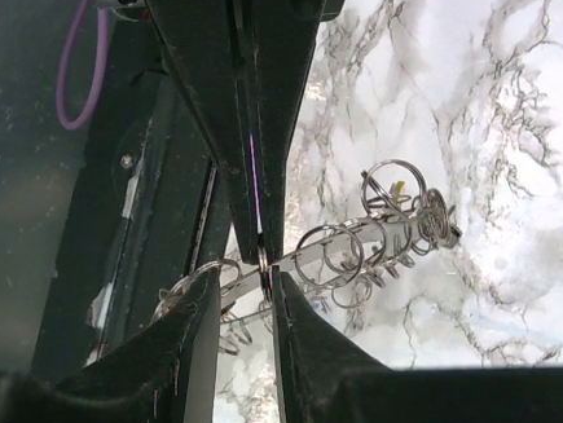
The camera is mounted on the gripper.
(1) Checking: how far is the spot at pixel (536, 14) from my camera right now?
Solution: ~38.6 cm
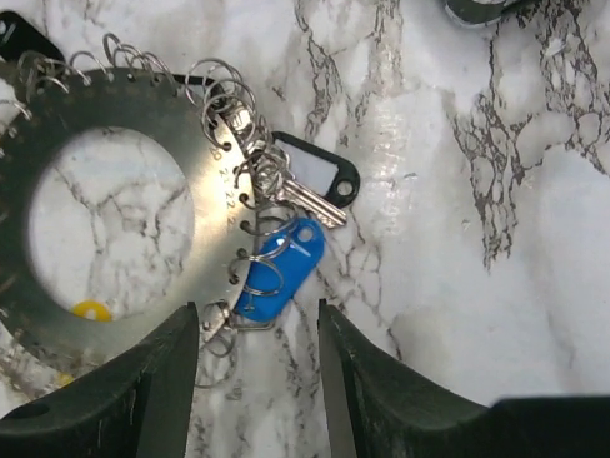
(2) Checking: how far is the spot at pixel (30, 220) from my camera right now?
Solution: ~22.6 cm
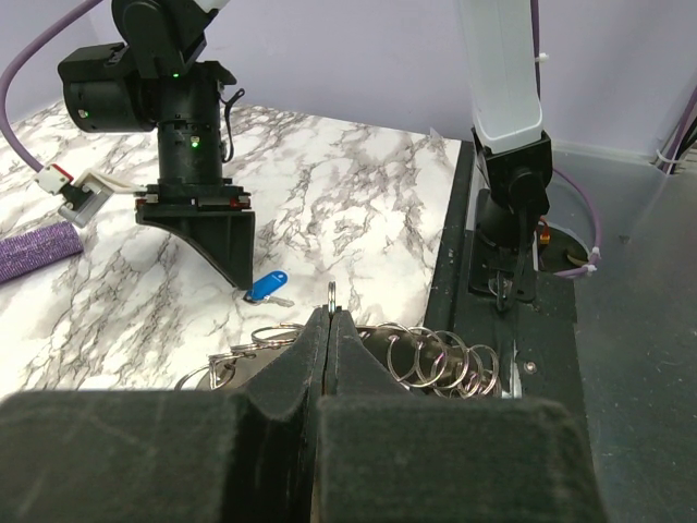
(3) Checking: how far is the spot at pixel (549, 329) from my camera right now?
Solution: ~43.0 cm
